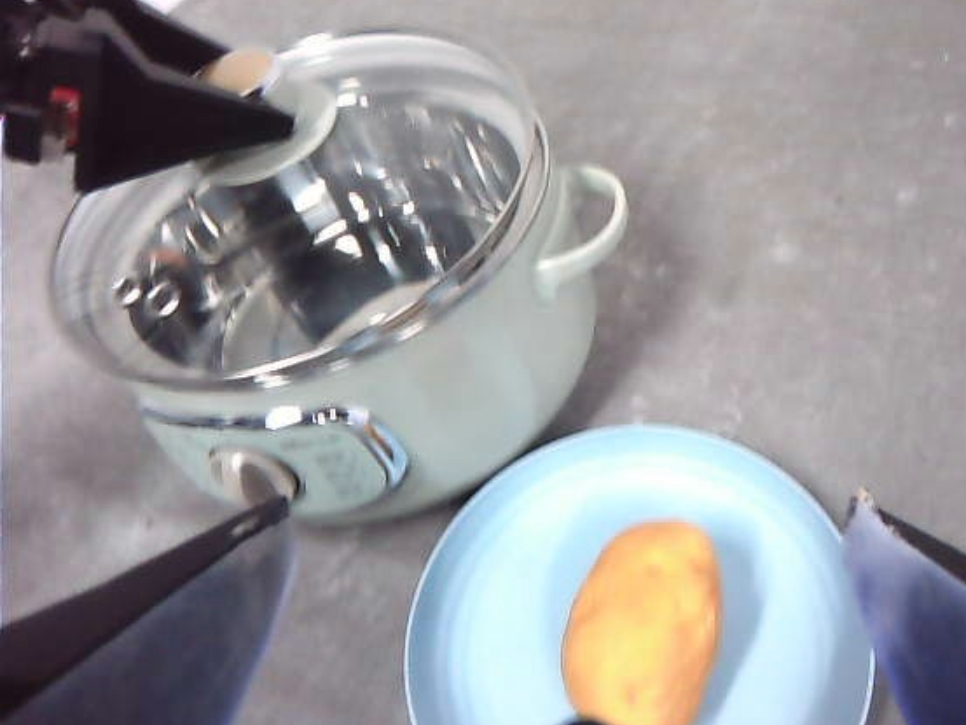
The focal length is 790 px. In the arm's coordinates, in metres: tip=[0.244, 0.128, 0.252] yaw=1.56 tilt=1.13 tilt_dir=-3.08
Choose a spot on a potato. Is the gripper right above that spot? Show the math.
Potato: at (645, 628)
Where the gripper would land: below the picture
Gap right in the picture ≈ 0.002 m
Gap up in the picture ≈ 0.061 m
Picture right, in the arm's axes = (cos(yaw), sin(yaw)) = (cos(1.56), sin(1.56)) = (0.011, 1.000)
Picture up, in the arm's axes = (-sin(yaw), cos(yaw)) = (-1.000, 0.011)
Move = gap right * picture right + gap up * picture up = 0.002 * (0.011, 1.000) + 0.061 * (-1.000, 0.011) = (-0.061, 0.003) m
Target = tip + move = (0.244, 0.128) + (-0.061, 0.003) = (0.183, 0.131) m
Length of the move = sqrt((-0.061)^2 + 0.003^2) = 0.061 m
Lined up (within 0.02 m)? 0.061 >= 0.02, so no
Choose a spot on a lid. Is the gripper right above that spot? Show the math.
Lid: at (386, 159)
Where the gripper would land: below the picture
Gap right in the picture ≈ -0.133 m
Gap up in the picture ≈ 0.342 m
Picture right, in the arm's axes = (cos(yaw), sin(yaw)) = (cos(1.56), sin(1.56)) = (0.011, 1.000)
Picture up, in the arm's axes = (-sin(yaw), cos(yaw)) = (-1.000, 0.011)
Move = gap right * picture right + gap up * picture up = -0.133 * (0.011, 1.000) + 0.342 * (-1.000, 0.011) = (-0.343, -0.129) m
Target = tip + move = (0.244, 0.128) + (-0.343, -0.129) = (-0.099, -0.001) m
Length of the move = sqrt((-0.343)^2 + (-0.129)^2) = 0.366 m
Lined up (within 0.02 m)? 0.366 >= 0.02, so no
